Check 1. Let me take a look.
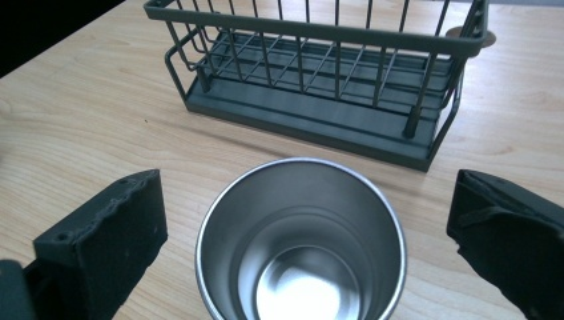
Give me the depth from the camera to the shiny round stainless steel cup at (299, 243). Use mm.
170
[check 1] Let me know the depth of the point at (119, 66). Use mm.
372
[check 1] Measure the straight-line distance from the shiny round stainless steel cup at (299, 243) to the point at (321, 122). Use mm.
110
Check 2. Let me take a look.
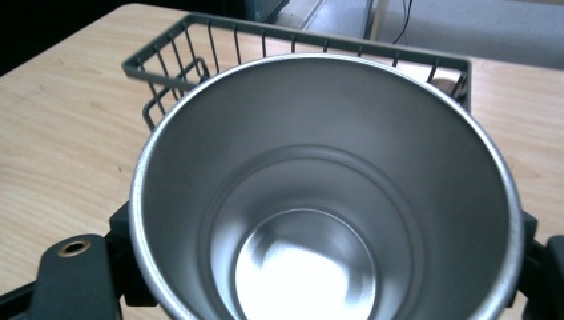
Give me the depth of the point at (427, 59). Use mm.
204
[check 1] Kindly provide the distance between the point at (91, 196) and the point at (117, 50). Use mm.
252
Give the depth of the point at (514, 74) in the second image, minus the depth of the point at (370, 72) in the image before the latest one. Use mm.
101
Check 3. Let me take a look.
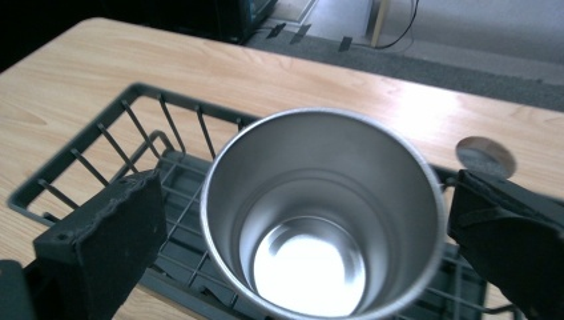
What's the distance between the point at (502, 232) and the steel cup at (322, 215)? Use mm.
86
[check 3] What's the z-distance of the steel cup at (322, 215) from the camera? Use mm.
147
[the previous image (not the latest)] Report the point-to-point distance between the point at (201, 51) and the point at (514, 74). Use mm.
409
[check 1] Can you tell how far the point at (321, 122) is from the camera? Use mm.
241
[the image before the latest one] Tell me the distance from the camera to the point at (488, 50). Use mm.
1613
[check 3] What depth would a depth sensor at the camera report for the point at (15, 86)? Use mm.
345
